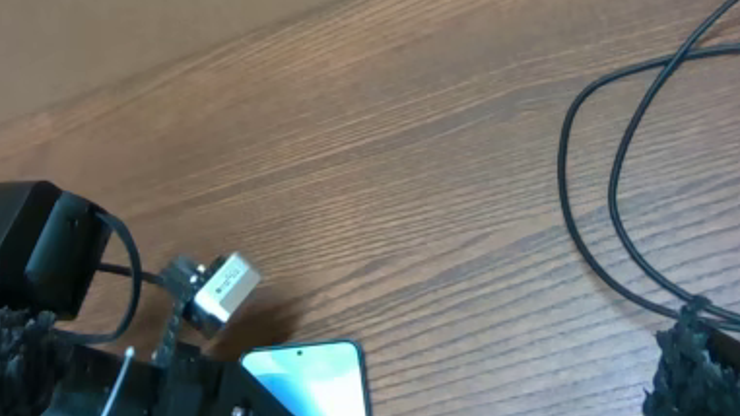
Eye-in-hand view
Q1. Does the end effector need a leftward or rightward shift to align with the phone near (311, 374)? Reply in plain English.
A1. Looks like left.

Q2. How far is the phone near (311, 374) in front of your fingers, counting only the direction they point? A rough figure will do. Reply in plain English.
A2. Roughly 22 centimeters.

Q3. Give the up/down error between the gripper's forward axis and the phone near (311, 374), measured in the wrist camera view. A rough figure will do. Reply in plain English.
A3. Should be 24 centimeters down.

